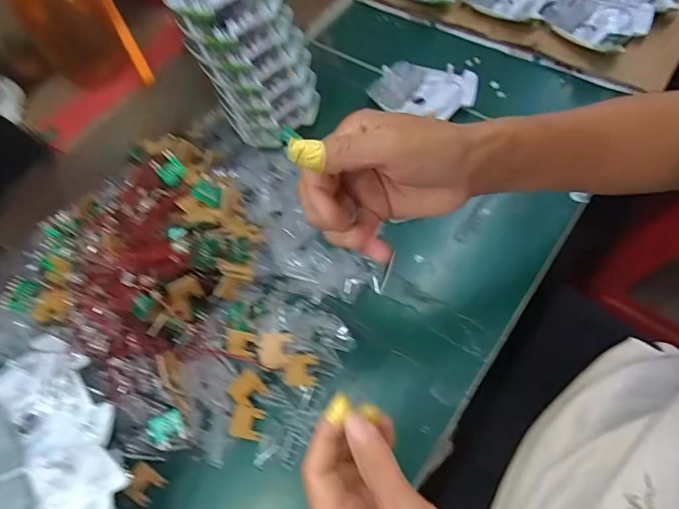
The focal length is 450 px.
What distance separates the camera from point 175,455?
371 millimetres

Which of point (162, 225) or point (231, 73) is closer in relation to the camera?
point (162, 225)

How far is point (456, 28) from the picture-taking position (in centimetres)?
59.9

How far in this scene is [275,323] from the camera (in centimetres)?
38.9

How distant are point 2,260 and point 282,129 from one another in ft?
1.010

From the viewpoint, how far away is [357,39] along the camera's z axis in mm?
614

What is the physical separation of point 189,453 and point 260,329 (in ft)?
0.380

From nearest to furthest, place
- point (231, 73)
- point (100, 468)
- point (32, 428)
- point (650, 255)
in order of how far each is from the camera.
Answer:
point (100, 468) < point (32, 428) < point (231, 73) < point (650, 255)

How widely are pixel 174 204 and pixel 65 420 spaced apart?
0.643 ft

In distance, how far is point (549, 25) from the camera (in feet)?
1.841

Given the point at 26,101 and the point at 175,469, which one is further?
the point at 26,101

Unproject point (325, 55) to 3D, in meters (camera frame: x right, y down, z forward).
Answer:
(-0.019, -0.271, 0.610)

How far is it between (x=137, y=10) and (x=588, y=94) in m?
0.546

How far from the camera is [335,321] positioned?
0.412 metres

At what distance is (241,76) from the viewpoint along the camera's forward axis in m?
0.448

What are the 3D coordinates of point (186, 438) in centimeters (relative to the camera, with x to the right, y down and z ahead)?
(-12.7, 15.4, 37.3)

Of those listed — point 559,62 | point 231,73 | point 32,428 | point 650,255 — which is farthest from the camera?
point 650,255

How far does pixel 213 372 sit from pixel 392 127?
0.254m

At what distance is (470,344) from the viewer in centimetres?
40.3

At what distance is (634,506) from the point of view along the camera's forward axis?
33.0 cm

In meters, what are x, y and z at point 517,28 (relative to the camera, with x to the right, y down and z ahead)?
(0.224, -0.286, 0.565)

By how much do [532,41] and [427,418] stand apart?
476mm
